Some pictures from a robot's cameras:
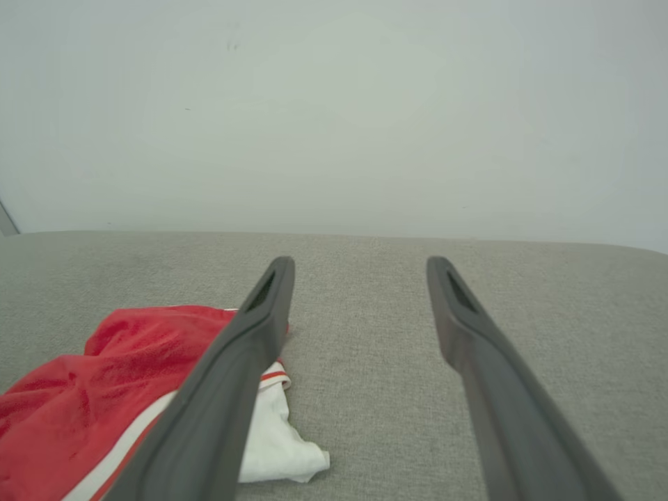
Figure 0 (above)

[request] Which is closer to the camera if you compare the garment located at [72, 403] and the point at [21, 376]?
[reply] garment located at [72, 403]
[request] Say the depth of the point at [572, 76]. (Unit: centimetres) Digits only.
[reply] 46.6
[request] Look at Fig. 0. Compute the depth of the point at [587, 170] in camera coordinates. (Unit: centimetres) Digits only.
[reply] 52.2
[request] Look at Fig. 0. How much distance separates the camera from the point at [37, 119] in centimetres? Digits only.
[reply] 67.9
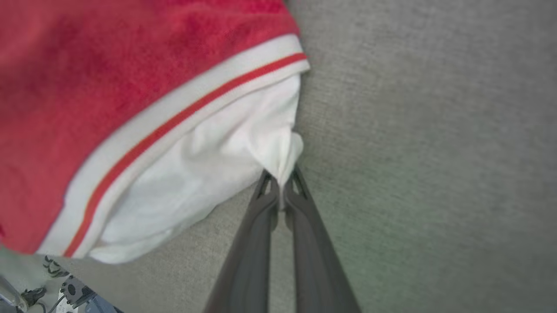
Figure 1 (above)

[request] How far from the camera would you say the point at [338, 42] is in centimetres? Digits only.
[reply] 10.2
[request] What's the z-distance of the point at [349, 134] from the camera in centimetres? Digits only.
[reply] 10.4
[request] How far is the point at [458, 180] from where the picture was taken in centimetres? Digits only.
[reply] 9.5
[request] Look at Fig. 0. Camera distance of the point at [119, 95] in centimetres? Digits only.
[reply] 62.0
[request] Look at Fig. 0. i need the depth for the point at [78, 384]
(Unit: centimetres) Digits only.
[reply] 18.9
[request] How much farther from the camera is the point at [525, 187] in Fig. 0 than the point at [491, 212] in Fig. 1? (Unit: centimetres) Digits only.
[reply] 46.1
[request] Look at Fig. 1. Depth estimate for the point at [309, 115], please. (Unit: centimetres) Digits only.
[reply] 10.6
